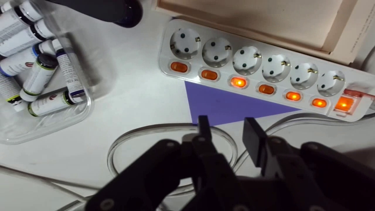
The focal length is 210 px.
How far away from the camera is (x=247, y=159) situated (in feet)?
1.266

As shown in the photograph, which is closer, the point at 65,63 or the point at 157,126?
the point at 65,63

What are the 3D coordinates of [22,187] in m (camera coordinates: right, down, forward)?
(-0.294, 0.144, 0.382)

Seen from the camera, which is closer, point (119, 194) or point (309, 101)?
point (119, 194)

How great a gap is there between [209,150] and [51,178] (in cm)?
38.4

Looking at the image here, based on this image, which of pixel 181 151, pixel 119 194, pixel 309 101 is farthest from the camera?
pixel 309 101

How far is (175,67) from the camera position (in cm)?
28.2

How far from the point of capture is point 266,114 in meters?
0.354

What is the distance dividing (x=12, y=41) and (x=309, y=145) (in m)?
0.342

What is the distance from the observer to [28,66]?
11.36 inches

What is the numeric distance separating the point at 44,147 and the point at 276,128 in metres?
0.390

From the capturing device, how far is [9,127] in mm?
336

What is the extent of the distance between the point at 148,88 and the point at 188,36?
0.101 m

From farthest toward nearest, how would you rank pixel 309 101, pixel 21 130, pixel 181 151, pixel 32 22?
1. pixel 21 130
2. pixel 309 101
3. pixel 32 22
4. pixel 181 151

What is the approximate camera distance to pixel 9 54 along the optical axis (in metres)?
0.284

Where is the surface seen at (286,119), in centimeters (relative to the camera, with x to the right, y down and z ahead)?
(16.4, 2.1, 36.1)

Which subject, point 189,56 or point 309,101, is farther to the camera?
point 309,101

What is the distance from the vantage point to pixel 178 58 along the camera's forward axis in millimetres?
275

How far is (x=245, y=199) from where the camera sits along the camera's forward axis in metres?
0.073

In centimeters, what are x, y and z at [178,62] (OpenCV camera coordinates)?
(-1.3, -5.7, 27.9)

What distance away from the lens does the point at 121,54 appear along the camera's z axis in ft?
1.017

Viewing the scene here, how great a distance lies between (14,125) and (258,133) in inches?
14.62

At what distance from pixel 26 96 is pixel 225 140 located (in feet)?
1.005
